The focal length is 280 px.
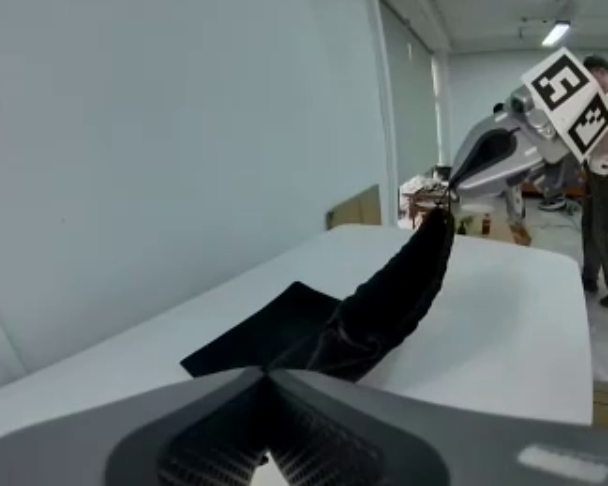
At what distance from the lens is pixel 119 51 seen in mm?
418

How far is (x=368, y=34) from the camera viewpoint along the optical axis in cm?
143.9

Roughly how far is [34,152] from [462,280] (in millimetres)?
783

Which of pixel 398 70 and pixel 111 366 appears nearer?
pixel 111 366

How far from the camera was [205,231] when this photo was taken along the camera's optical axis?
2.188 ft

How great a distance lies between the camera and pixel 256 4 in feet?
2.28

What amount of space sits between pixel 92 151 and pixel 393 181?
1.75 metres

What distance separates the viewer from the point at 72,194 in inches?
15.76

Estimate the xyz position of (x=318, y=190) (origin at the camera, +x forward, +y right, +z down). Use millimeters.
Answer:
(1088, 57, -204)

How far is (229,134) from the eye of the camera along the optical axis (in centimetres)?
69.3

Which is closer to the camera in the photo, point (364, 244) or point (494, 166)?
point (494, 166)

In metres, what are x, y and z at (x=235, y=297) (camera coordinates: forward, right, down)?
(0.506, -0.125, 0.102)

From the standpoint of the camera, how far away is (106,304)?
18.68 inches

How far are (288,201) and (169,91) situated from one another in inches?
20.26

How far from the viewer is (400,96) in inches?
104.27

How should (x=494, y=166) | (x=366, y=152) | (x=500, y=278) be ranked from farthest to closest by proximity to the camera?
(x=366, y=152) → (x=500, y=278) → (x=494, y=166)

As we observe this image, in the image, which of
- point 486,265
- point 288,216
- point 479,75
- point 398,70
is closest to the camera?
point 486,265

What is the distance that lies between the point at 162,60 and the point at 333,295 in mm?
608

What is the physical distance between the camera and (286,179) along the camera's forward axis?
915mm

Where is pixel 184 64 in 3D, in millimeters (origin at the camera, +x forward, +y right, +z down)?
(547, -268, -419)

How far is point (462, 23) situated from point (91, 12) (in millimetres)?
4946

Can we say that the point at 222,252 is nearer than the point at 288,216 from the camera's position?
Yes

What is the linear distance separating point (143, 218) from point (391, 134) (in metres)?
1.64
